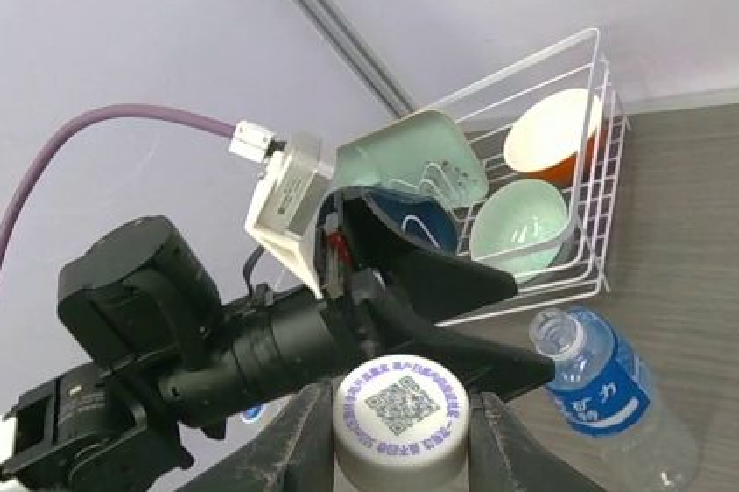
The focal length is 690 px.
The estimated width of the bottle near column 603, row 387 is six centimetres.
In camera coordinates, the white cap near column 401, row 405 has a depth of fourteen centimetres.
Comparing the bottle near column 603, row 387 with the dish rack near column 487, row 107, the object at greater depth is the dish rack.
